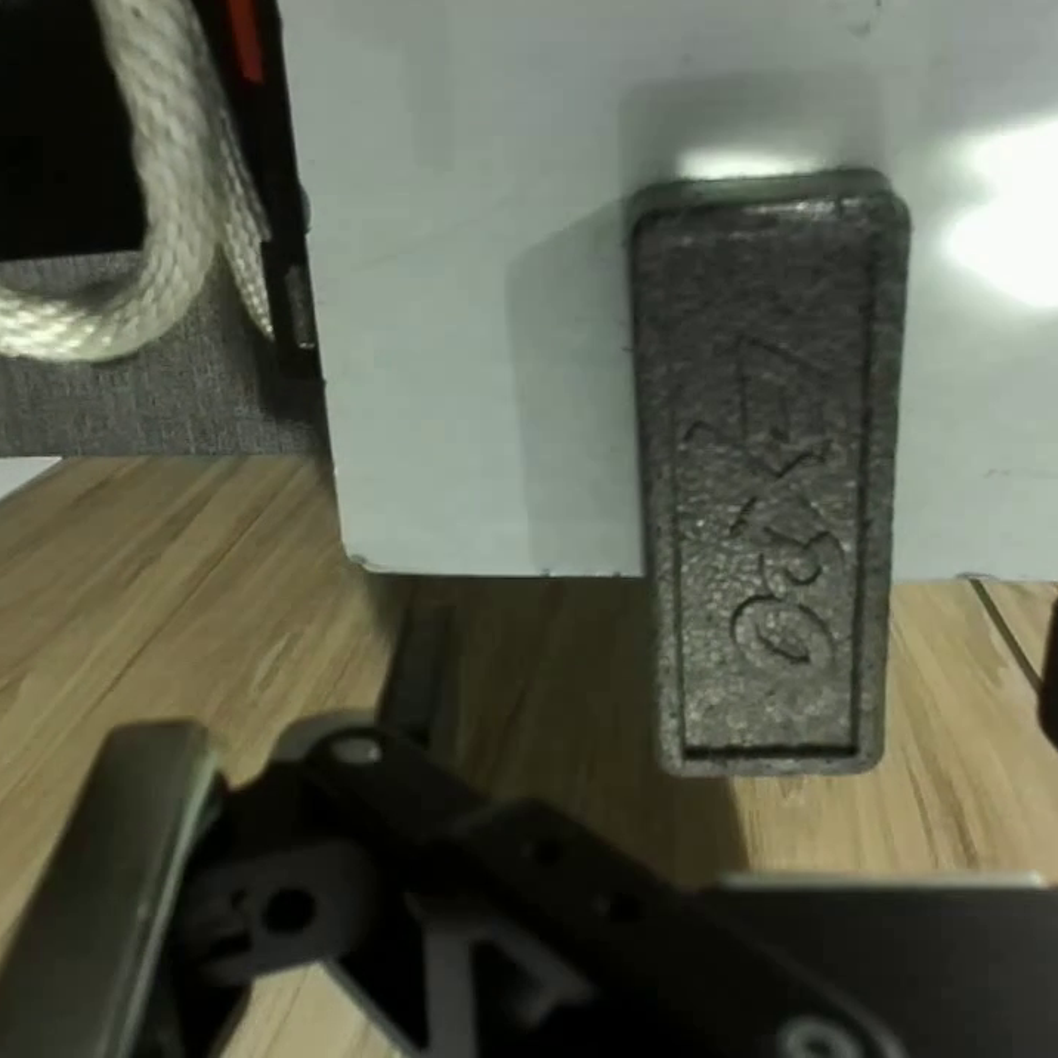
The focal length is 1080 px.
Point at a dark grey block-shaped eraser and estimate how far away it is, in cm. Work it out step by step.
Pixel: (770, 467)
Edge pixels: (638, 474), (894, 471)
Size in pixels = √((894 - 638)² + (474 - 471)²) = 256 px
True size ≈ 5.0 cm
Depth = focal length · true size / size in pixels = 1080 · 5.0 / 256 = 21.1 cm
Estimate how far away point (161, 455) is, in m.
1.261
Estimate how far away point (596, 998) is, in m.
0.078
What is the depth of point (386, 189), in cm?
22.6
